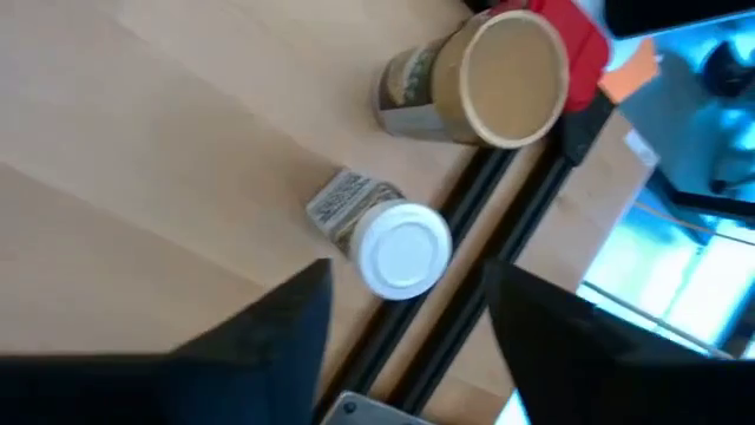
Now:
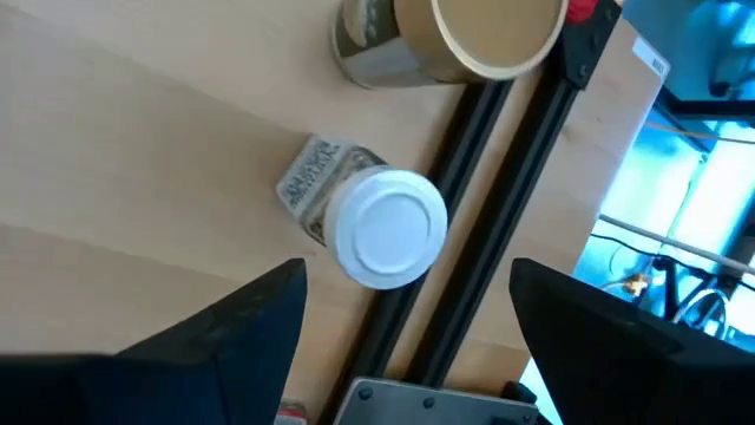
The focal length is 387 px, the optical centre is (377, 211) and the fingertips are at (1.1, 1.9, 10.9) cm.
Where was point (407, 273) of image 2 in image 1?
[412, 288]
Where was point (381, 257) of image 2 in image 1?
[393, 272]
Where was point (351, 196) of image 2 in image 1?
[377, 219]
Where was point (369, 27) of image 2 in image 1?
[409, 91]
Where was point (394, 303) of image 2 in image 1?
[389, 327]
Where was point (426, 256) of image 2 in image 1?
[429, 277]
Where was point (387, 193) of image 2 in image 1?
[406, 221]
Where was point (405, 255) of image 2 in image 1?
[412, 273]
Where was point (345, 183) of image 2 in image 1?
[372, 209]
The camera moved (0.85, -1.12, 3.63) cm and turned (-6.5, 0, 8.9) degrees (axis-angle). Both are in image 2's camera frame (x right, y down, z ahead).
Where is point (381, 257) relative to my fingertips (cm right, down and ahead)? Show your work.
In image 1: (393, 272)
Lens distortion: small
With the camera's turn undone = (393, 272) rotated by (6.5, 0, -8.9) degrees = (399, 225)
Shift in y = 225 − 257 = -32 px
Pixels from centre = 225 − 211 = 14 px
Depth = (focal length × move down − pixels from centre × move ahead) ÷ shift = (387 × (-1.12) − 14 × 3.63) ÷ (-32) = (-433.44 − 50.82) ÷ (-32) = -484.26 ÷ (-32) = 15.1 cm
Right of the camera = (x − centre x) × depth ÷ focal length = (381 − 377) × 15.1 ÷ 387 = 0.2 cm
Down from the camera = (y − centre y) × depth ÷ focal length = (257 − 211) × 15.1 ÷ 387 = 1.8 cm
Offset = (right, down, depth) − fingertips = (0.2, 1.8, 15.1) − (1.1, 1.9, 10.9) = (-0.9, -0.1, 4.2) cm
Between the fingers? no
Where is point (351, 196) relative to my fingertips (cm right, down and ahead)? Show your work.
In image 1: (377, 219)
Lens distortion: small
With the camera's turn undone = (377, 219) rotated by (6.5, 0, -8.9) degrees = (375, 175)
Shift in x = 375 − 351 = 24 px
Pixels from centre = 375 − 377 = -2 px
Depth = (focal length × move right − pixels from centre × move ahead) ÷ shift = (387 × 0.85 − (-2) × 3.63) ÷ 24 = (328.95 − (-7.26)) ÷ 24 = 336.21 ÷ 24 = 14.0 cm
Right of the camera = (x − centre x) × depth ÷ focal length = (351 − 377) × 14.0 ÷ 387 = -0.9 cm
Down from the camera = (y − centre y) × depth ÷ focal length = (196 − 211) × 14.0 ÷ 387 = -0.5 cm
Offset = (right, down, depth) − fingertips = (-0.9, -0.5, 14.0) − (1.1, 1.9, 10.9) = (-2.0, -2.4, 3.1) cm
Between the fingers? no
